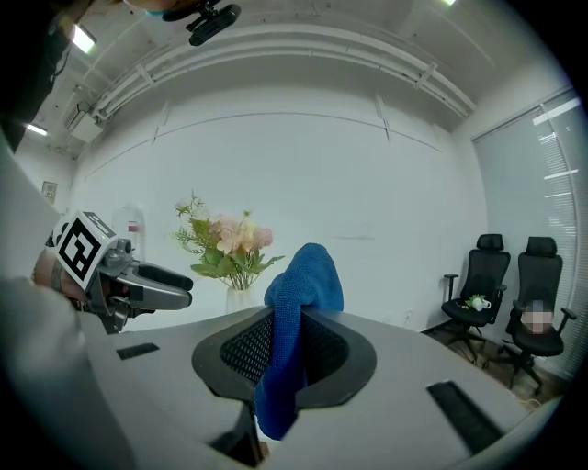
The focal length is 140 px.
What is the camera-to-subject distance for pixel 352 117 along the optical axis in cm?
97.3

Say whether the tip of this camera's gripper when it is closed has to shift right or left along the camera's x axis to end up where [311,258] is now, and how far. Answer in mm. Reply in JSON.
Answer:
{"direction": "right", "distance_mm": 23}

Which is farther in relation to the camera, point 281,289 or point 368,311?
point 368,311

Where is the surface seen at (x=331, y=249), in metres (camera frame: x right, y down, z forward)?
(0.272, 0.102, 0.960)

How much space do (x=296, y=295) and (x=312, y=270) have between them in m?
0.024

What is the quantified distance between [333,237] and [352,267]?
0.267m

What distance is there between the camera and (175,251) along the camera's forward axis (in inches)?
36.76

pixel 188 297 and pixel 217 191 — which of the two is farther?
pixel 217 191

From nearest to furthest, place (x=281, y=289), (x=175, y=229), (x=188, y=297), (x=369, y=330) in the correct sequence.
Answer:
(x=369, y=330) < (x=281, y=289) < (x=188, y=297) < (x=175, y=229)

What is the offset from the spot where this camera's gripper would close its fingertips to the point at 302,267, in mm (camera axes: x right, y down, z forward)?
(15, -27, 0)

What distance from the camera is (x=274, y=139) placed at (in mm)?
959

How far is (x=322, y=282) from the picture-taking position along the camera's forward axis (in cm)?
10.7

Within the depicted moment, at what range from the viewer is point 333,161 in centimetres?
96.5

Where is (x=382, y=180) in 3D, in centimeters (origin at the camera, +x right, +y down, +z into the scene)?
(72.7, -44.1, 96.8)

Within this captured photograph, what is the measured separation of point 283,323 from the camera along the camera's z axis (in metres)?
0.089

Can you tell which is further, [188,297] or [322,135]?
[322,135]

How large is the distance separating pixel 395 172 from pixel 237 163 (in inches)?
51.06

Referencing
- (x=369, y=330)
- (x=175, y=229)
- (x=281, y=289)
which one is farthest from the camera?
(x=175, y=229)

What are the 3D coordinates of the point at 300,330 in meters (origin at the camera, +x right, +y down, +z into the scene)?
(0.006, 0.070, 0.090)

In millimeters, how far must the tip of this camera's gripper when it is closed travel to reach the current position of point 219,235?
139

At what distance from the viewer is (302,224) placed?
3.144 ft

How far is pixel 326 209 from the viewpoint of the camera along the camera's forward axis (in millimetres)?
961

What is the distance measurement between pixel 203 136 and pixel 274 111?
2.150 ft

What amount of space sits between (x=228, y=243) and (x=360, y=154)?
47.62 inches

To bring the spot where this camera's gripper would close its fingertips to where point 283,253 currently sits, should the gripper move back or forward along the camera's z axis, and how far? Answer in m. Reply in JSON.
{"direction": "forward", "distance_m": 0.851}

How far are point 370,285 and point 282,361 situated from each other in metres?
1.116

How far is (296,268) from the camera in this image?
0.106 m
